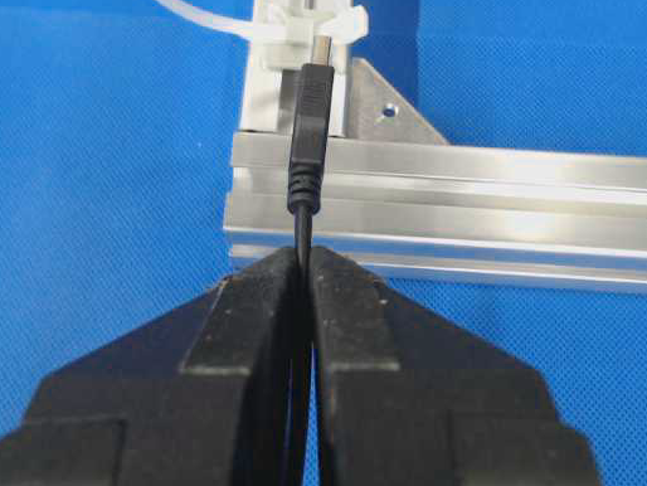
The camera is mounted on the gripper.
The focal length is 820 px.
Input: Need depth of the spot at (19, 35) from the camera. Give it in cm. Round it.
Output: 27 cm
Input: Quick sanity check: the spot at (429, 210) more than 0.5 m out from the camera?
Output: no
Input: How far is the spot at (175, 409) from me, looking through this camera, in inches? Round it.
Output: 3 in
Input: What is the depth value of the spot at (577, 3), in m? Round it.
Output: 0.28 m
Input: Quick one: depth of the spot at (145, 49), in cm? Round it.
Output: 27 cm
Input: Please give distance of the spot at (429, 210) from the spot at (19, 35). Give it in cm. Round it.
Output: 16 cm
